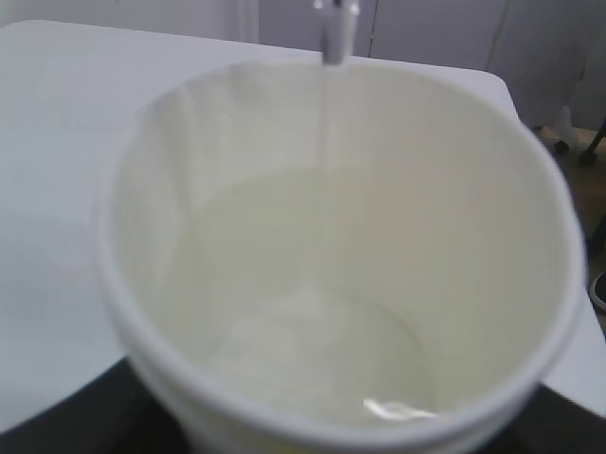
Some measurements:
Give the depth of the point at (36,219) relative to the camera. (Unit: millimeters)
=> 305 mm, roughly.
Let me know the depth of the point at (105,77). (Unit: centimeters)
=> Somewhere near 47.1 cm.
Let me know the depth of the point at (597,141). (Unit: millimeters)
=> Approximately 1510 mm.
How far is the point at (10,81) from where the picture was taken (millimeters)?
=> Depth: 451 mm.
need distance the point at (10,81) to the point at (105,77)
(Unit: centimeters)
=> Looks like 8.5 cm.
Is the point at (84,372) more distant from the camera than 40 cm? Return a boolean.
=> false
